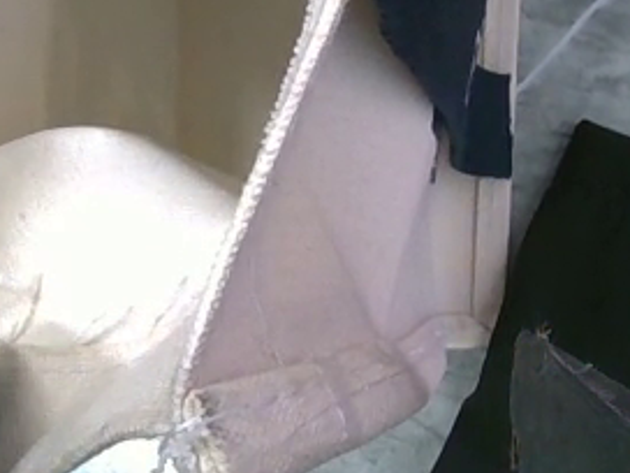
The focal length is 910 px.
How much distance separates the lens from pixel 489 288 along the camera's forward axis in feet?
1.057

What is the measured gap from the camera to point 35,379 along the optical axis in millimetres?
141

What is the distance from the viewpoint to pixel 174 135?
34.2 centimetres

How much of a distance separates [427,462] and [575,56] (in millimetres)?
156

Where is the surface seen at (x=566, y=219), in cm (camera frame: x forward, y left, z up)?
(32.0, -8.6, 0.6)

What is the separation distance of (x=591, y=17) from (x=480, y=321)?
118 mm

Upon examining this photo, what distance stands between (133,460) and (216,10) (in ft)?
0.564

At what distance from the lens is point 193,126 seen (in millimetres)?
342

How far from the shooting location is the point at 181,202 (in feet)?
0.481

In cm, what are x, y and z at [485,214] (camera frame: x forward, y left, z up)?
(32.5, -6.0, 0.8)

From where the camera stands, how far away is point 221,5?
1.131ft

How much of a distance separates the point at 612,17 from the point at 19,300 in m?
0.262

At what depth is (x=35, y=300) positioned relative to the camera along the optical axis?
145 millimetres

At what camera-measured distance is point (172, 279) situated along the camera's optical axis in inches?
5.51

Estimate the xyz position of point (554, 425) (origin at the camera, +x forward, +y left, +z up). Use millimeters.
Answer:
(124, -32, -25)

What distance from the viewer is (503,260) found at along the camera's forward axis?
0.325m
